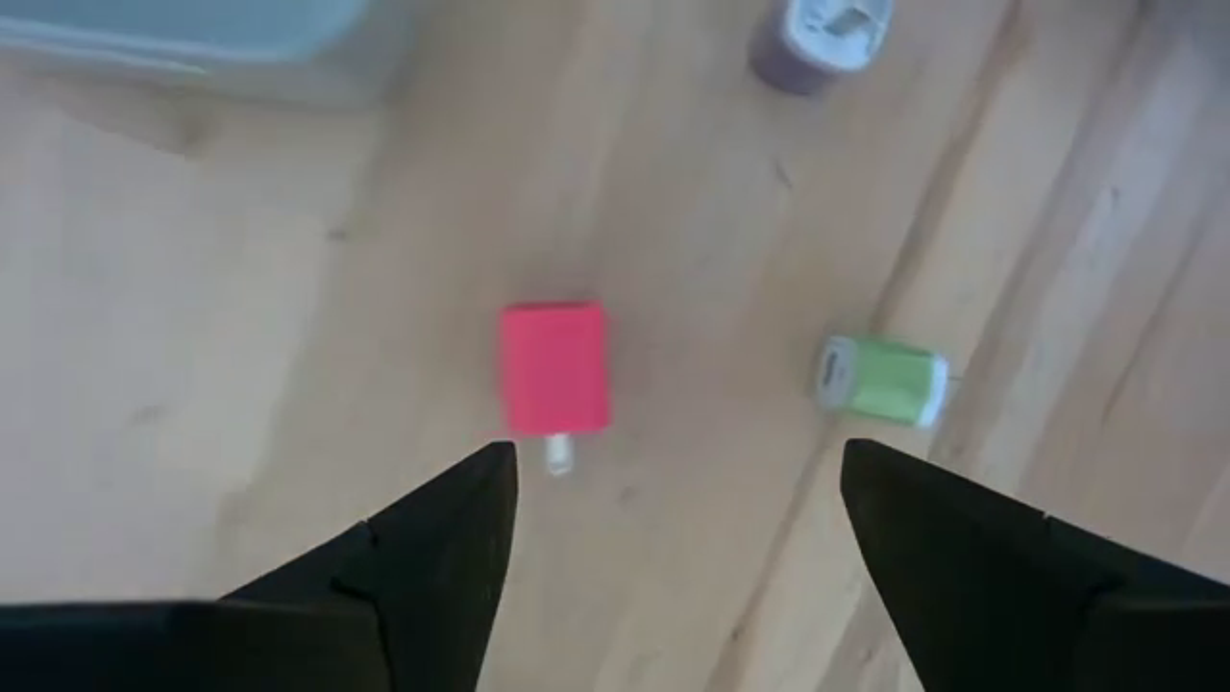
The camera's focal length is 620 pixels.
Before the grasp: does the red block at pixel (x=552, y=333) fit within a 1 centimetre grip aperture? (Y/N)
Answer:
N.
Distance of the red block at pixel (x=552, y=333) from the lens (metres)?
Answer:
0.188 metres.
